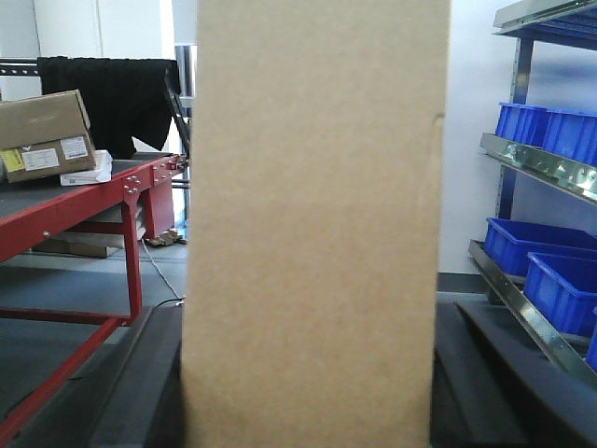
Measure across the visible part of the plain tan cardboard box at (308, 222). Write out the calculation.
Real span ≈ 4.3 cm
Endpoints: (190, 217), (438, 229)
Span in pixels = sqrt((438 - 190)^2 + (229 - 217)^2) = 248 px
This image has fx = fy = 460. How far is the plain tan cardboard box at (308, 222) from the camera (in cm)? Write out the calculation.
Depth = focal length * real span / span in pixels = 460 * 4.3 / 248 = 8.0 cm
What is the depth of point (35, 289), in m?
2.486
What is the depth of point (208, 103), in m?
0.079
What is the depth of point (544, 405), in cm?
6.7
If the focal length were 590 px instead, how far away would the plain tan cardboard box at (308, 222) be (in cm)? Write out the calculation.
Depth = focal length * real span / span in pixels = 590 * 4.3 / 248 = 10.2 cm
